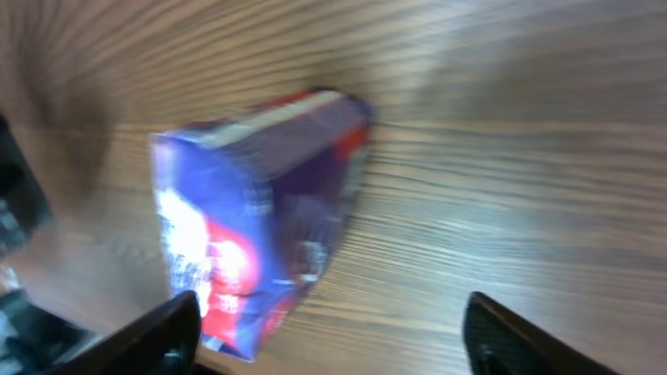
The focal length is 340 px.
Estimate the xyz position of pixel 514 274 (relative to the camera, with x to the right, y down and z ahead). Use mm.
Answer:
(120, 58, 219)

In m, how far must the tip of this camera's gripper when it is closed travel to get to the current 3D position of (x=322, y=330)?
0.263

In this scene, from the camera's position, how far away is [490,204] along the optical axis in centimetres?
20.6

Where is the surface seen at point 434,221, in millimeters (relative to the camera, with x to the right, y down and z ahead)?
(70, 24, 228)

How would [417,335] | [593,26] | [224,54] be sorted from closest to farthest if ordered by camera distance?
[593,26] → [224,54] → [417,335]

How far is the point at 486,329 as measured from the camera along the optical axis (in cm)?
8.0

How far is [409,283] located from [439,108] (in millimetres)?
137

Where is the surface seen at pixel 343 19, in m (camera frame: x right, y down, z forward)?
(0.008, -0.098, 0.198)

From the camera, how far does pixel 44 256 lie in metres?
0.613

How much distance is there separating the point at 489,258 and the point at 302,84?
17.0 centimetres

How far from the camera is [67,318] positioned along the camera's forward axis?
27.76 inches

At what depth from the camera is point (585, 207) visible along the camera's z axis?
7.22 inches

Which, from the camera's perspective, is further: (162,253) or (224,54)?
(162,253)

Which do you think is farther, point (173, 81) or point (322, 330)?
point (322, 330)

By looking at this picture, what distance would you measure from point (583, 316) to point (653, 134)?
4.64 inches

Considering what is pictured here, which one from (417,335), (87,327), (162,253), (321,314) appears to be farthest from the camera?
(87,327)

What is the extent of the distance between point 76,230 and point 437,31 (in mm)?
562

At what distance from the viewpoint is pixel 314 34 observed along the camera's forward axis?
210mm

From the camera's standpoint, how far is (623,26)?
146 millimetres

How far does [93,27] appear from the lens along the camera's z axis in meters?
0.298

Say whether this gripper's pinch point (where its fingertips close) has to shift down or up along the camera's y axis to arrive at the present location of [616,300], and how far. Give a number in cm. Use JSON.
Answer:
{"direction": "down", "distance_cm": 3.2}

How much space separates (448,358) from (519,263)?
0.374 ft

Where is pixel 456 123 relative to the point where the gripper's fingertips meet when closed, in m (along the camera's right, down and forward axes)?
(0.073, -0.071, 0.100)

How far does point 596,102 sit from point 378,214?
140 millimetres

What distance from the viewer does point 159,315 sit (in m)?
0.076

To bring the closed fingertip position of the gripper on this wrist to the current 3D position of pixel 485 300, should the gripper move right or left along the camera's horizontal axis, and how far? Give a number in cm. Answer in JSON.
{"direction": "right", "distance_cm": 3.9}

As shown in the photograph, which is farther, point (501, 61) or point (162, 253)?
point (162, 253)
